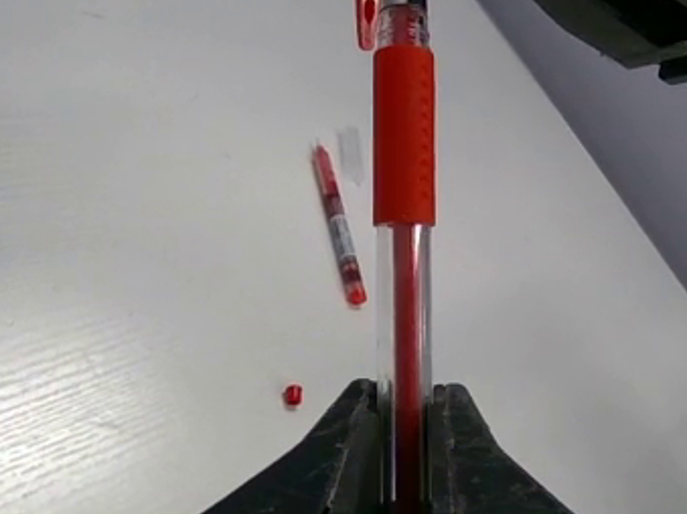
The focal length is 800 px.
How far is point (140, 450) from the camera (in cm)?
32.4
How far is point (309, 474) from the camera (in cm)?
9.7
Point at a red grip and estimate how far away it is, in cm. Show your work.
Pixel: (404, 67)
Endpoints: (404, 45), (404, 223)
Span in pixels = 223 − 45 = 178 px
Real span ≈ 2.9 cm
Distance from the camera = focal length × real span ÷ span in pixels = 800 × 2.9 ÷ 178 = 13.0 cm
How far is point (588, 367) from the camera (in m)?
0.576
